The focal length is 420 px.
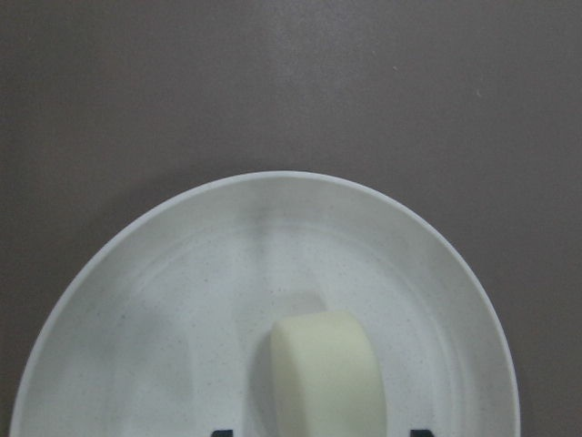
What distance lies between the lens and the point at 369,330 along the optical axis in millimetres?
197

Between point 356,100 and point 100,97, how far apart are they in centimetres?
12.3

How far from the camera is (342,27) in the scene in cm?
22.5

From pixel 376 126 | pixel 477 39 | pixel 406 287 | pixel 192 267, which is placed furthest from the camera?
pixel 477 39

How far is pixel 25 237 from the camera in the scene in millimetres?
173

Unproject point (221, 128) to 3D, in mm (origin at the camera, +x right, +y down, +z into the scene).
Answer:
(-33, -44, 200)

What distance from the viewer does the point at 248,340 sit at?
0.602 feet

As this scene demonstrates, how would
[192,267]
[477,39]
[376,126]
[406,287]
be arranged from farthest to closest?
[477,39] → [376,126] → [406,287] → [192,267]

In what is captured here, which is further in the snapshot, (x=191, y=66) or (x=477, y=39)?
(x=477, y=39)

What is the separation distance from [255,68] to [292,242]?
89 millimetres

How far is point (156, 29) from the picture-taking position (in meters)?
0.200

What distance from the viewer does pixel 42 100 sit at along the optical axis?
0.183 m

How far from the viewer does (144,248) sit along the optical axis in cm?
16.6

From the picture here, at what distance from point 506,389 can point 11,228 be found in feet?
0.735

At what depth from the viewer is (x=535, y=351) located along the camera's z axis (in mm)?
221

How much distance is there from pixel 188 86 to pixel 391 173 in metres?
0.109

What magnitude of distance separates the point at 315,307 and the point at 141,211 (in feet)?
0.289

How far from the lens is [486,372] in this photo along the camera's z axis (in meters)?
0.192

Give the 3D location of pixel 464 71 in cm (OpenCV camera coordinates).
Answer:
(9.8, -8.5, 24.0)

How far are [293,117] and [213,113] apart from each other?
1.54 inches

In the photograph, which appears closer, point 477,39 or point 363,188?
point 363,188

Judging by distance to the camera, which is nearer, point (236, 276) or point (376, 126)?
point (236, 276)

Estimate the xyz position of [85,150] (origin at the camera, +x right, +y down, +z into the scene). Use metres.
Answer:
(-0.089, -0.031, 0.184)
